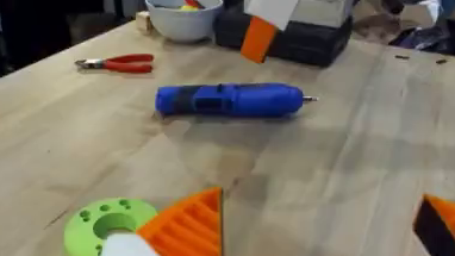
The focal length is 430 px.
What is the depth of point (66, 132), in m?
0.566
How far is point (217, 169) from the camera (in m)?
0.509
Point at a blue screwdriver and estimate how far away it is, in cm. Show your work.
Position in the image: (273, 99)
Endpoints: (236, 85), (236, 116)
Size in pixels = 116 - 85 = 31 px
Actual size ≈ 4.2 cm
Distance from the camera = focal length * actual size / size in pixels = 430 * 4.2 / 31 = 58.3 cm
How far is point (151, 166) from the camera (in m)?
0.509
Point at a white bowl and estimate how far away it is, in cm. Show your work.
Position in the image: (186, 26)
Endpoints: (150, 16), (216, 16)
Size in pixels = 216 - 150 = 66 px
Actual size ≈ 12.4 cm
Distance from the camera = focal length * actual size / size in pixels = 430 * 12.4 / 66 = 80.8 cm
